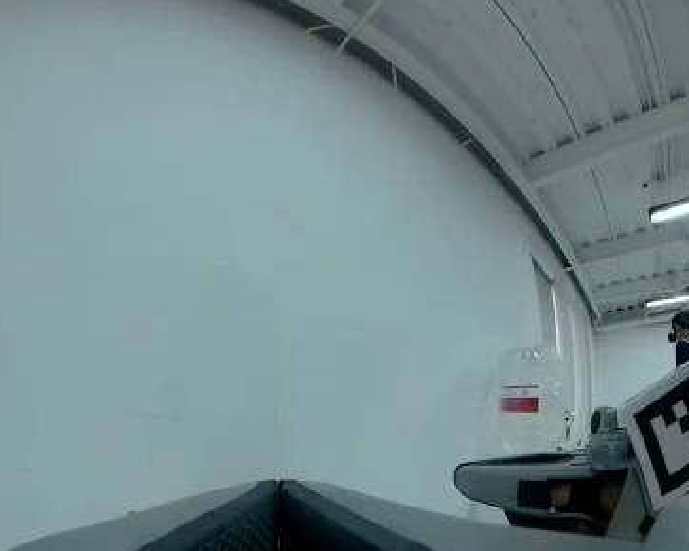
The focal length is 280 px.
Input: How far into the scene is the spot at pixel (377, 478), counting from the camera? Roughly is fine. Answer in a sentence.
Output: The range from the camera to the spot at pixel (377, 478) is 29 inches.
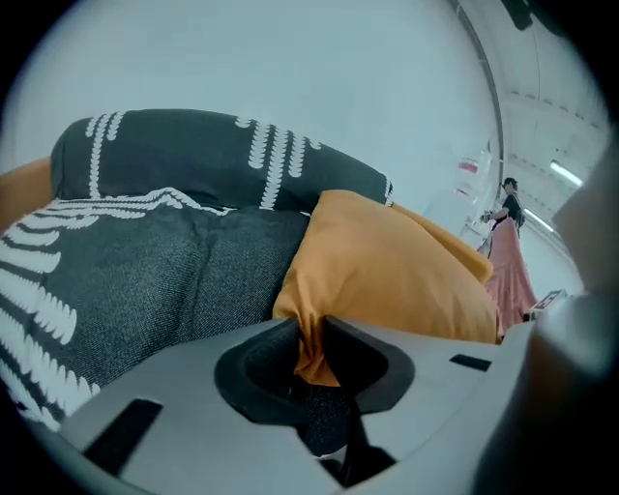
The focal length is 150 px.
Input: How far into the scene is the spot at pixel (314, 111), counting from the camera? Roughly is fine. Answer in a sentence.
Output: The range from the camera to the spot at pixel (314, 111) is 18 inches.
